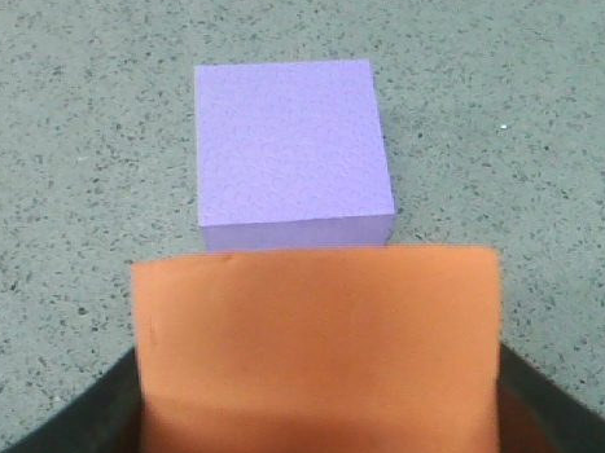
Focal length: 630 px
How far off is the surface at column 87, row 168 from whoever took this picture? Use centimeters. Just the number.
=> 26.6
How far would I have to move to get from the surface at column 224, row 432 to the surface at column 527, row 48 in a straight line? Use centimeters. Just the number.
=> 26.6
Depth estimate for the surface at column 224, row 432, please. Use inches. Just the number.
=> 3.7
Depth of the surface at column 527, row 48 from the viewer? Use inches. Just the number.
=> 11.9
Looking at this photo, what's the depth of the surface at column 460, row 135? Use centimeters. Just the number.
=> 27.9
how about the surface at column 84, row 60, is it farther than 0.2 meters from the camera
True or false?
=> true
